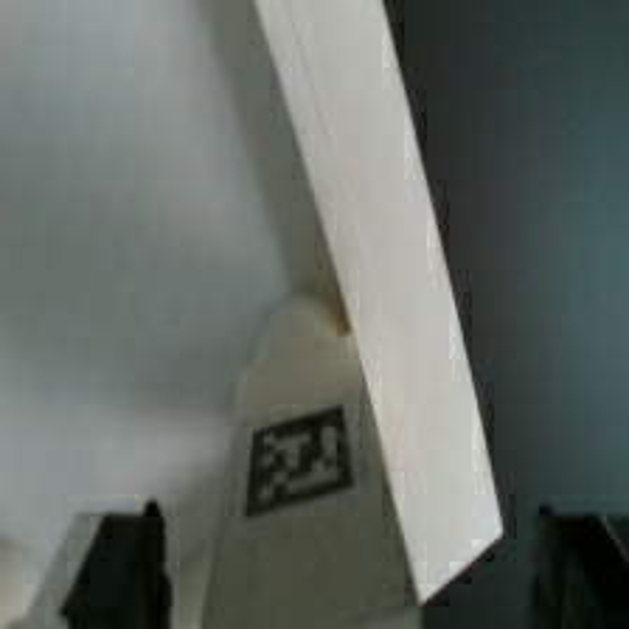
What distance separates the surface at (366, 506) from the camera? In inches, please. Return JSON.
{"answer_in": 3.0}
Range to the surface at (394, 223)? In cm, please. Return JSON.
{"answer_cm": 11.6}
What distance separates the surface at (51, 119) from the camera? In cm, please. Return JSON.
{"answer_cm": 12.8}
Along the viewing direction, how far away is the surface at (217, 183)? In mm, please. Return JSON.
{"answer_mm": 135}
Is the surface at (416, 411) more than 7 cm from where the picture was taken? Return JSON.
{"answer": true}
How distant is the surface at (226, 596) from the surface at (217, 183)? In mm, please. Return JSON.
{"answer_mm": 83}
